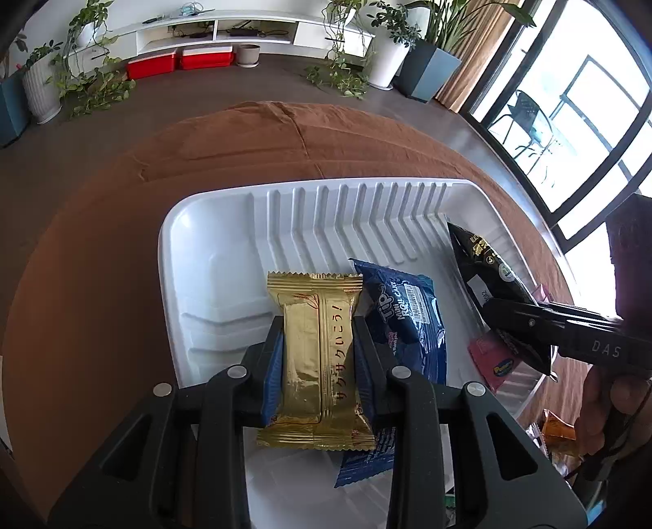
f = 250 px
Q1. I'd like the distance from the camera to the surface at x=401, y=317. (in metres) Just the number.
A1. 0.125

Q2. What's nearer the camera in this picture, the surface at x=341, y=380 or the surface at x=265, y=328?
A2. surface at x=341, y=380

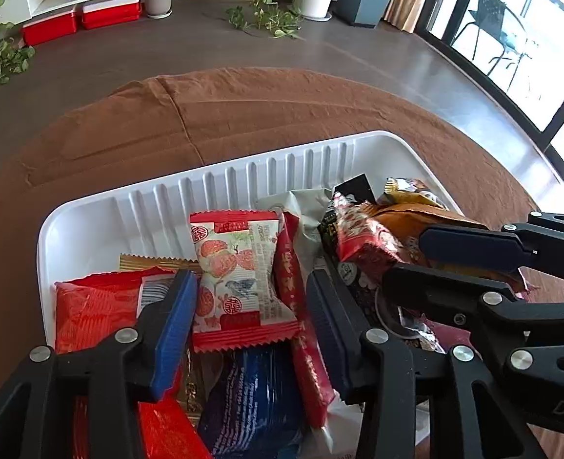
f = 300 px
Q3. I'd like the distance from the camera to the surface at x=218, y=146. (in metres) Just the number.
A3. 0.238

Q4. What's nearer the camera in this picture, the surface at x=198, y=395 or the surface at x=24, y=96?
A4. surface at x=198, y=395

